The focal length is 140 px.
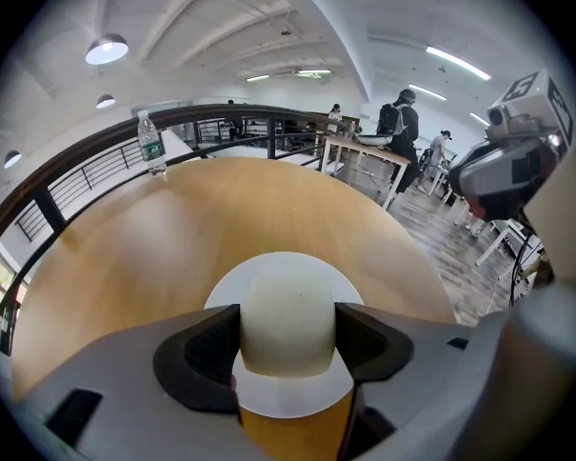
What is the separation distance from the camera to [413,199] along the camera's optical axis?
7.419 ft

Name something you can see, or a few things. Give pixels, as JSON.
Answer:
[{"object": "flat round brim", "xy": [288, 268]}, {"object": "clear water bottle", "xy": [150, 142]}]

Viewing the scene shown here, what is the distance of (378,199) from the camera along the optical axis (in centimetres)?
208.4

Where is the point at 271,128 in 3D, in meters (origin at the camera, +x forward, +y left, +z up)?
(0.965, 0.121, 0.783)

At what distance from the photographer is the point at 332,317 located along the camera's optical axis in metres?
0.073

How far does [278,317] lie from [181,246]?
0.179 m

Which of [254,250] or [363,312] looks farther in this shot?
[254,250]

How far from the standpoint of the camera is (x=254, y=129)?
4.011 m

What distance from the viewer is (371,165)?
11.742 feet

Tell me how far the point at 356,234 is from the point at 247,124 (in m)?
5.222

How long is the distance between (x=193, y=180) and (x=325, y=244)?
37.3 cm

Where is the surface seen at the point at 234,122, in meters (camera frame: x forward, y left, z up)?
(4.153, 1.829, 3.766)

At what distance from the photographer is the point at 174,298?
0.389 ft

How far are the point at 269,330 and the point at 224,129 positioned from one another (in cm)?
632.0

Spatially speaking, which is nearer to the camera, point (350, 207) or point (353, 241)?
point (353, 241)

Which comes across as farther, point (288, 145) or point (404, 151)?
point (288, 145)

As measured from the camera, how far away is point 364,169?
10.584ft

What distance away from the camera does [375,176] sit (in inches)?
115.67
